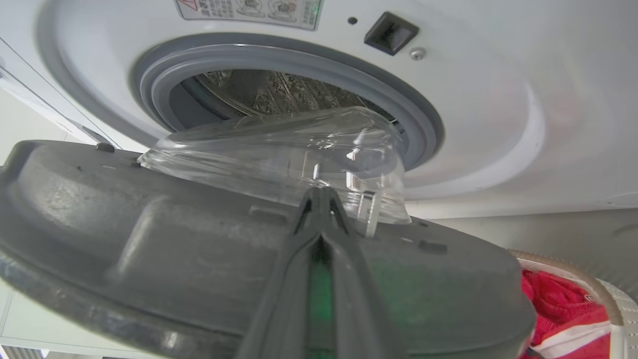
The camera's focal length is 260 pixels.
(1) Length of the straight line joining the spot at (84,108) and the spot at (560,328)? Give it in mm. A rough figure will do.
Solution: The spot at (560,328) lies at a distance from the spot at (84,108) of about 675 mm.
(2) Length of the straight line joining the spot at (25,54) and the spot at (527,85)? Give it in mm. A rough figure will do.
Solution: The spot at (527,85) lies at a distance from the spot at (25,54) of about 344 mm.
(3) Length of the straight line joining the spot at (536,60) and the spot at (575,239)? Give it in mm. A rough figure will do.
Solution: The spot at (575,239) lies at a distance from the spot at (536,60) of about 451 mm.
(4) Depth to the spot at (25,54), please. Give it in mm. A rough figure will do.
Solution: The camera is separated from the spot at (25,54) by 185 mm.
